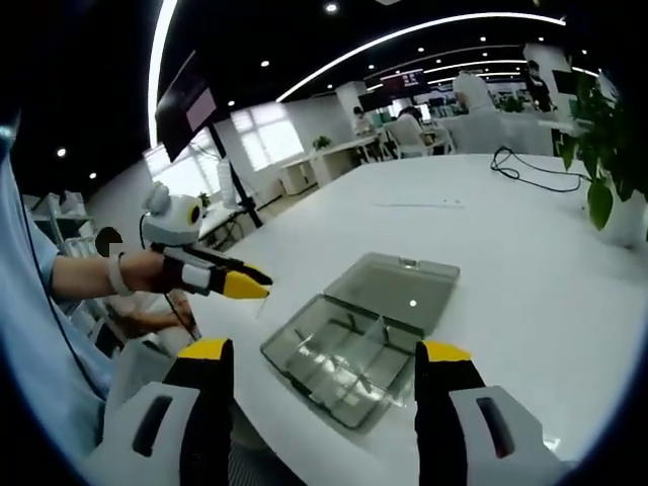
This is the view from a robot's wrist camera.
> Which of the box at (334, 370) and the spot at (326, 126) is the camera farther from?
It would be the spot at (326, 126).
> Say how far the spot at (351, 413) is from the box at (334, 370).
It's about 6.3 cm.
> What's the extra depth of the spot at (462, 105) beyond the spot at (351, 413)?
Around 132.2 cm, I think.
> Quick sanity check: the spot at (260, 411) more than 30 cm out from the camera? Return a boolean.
false
